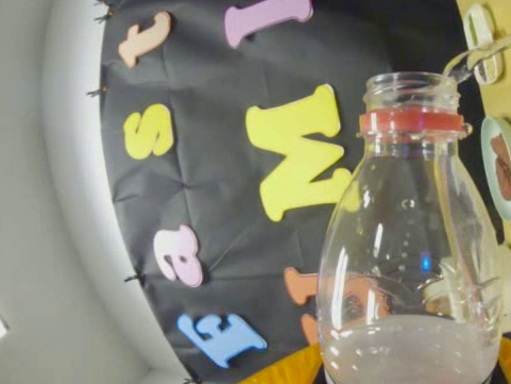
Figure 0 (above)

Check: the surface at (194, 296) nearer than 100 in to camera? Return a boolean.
true
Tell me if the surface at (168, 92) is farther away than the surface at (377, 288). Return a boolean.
true
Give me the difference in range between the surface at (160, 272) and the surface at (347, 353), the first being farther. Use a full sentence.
Compared with the surface at (347, 353), the surface at (160, 272) is farther from the lens by 49.4 in.
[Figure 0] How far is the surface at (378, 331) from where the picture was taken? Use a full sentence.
The z-distance from the camera to the surface at (378, 331) is 3.4 in.
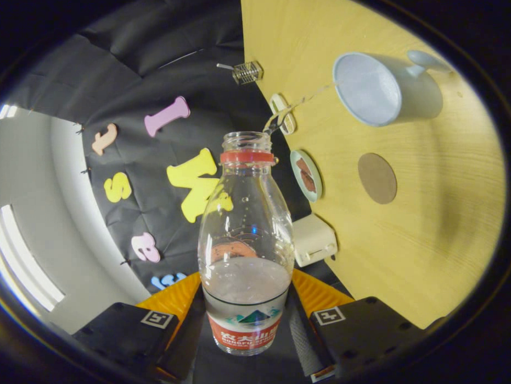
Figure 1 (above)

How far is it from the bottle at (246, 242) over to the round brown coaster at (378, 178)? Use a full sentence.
The bottle at (246, 242) and the round brown coaster at (378, 178) are 11.8 in apart.
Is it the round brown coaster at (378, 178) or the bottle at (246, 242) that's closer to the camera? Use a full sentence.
When the round brown coaster at (378, 178) and the bottle at (246, 242) are compared by distance to the camera, the closer is the bottle.
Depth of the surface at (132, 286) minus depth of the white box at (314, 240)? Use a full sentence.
The surface at (132, 286) is farther from the camera than the white box at (314, 240) by 25.3 in.
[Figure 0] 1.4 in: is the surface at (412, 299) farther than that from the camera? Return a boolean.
true
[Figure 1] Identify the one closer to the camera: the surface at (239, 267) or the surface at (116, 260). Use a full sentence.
Of the surface at (239, 267) and the surface at (116, 260), nearest the camera position is the surface at (239, 267).
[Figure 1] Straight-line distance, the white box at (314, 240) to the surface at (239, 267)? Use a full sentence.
The real-world distance between the white box at (314, 240) and the surface at (239, 267) is approximately 19.4 in.
